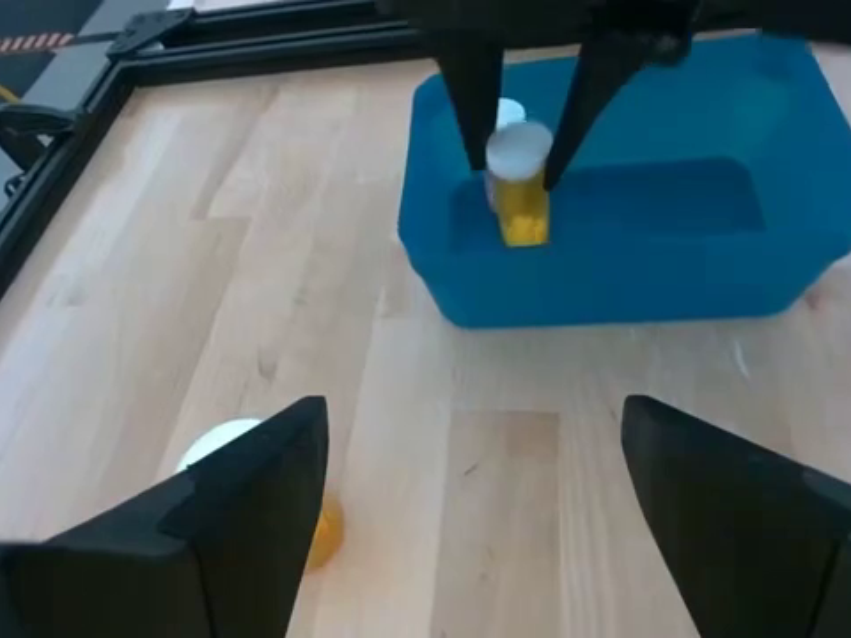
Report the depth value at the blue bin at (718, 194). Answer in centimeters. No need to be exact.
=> Estimated at 30 cm.
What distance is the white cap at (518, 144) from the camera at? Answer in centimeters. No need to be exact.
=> The depth is 22 cm.
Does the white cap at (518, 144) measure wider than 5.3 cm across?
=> nope
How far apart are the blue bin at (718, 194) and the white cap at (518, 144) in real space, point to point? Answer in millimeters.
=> About 145 mm apart.
